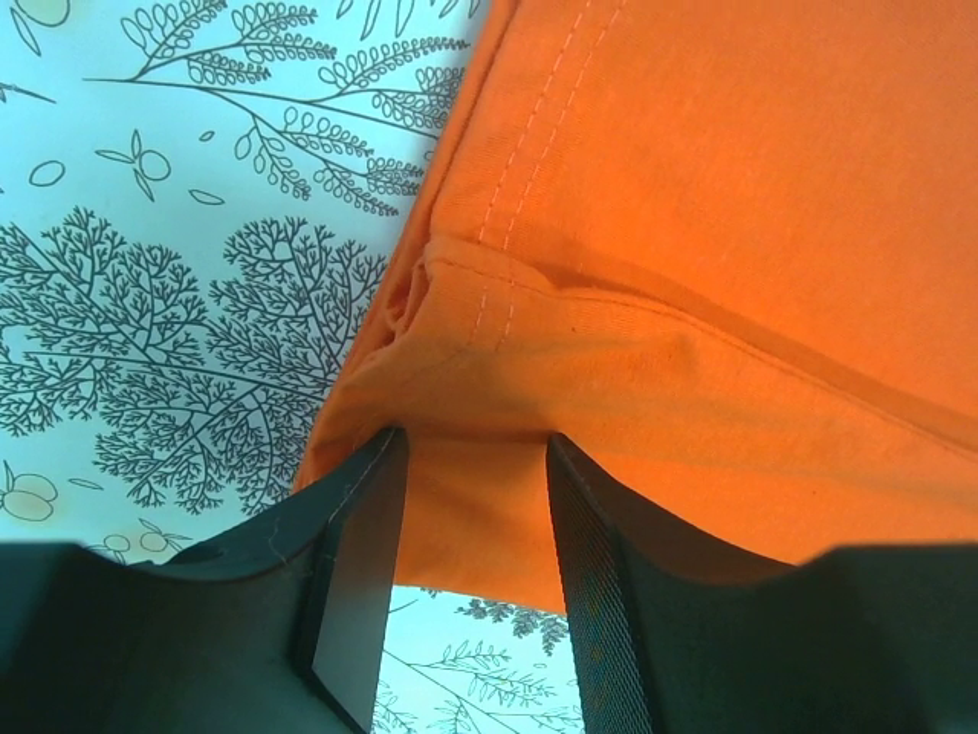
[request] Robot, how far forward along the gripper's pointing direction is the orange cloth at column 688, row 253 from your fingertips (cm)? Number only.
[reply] 3.0
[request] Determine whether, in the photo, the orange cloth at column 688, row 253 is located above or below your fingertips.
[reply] above
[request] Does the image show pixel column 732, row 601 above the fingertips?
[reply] no
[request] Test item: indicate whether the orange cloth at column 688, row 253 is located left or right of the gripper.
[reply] right
